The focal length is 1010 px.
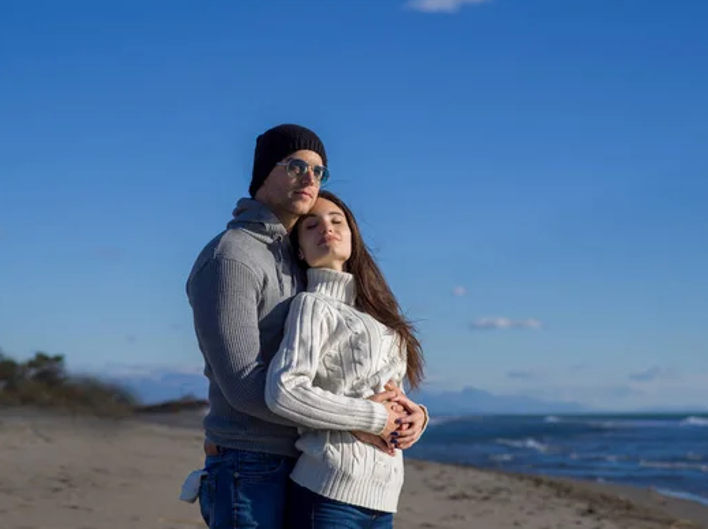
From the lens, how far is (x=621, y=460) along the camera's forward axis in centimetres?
2027

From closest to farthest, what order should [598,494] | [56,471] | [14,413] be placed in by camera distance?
[56,471] < [598,494] < [14,413]

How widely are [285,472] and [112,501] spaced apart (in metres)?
5.16

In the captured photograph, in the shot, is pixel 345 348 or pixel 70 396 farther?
pixel 70 396

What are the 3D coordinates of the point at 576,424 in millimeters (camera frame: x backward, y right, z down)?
(-47852, 10467, 7549)

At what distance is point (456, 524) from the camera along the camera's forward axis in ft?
28.4

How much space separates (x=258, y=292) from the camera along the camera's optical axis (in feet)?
9.79

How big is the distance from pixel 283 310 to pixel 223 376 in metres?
0.30

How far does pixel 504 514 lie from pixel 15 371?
40.8ft

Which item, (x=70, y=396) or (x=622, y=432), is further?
(x=622, y=432)

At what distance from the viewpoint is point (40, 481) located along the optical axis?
8.34 metres

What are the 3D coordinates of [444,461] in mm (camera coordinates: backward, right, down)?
(-17980, 1595, 3495)

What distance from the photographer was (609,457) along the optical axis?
2108cm

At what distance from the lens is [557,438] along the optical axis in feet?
102

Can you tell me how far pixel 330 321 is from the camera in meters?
2.96

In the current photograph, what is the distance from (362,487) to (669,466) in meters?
16.9

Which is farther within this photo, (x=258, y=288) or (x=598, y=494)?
(x=598, y=494)

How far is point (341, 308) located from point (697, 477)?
1461cm

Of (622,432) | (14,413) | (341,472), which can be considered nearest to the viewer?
(341,472)

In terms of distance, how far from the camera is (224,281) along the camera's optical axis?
2.91 meters

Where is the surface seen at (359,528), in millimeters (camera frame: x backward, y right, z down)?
(-2990, 16, 779)

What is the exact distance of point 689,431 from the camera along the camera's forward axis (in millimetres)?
37682

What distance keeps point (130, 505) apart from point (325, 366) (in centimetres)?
510
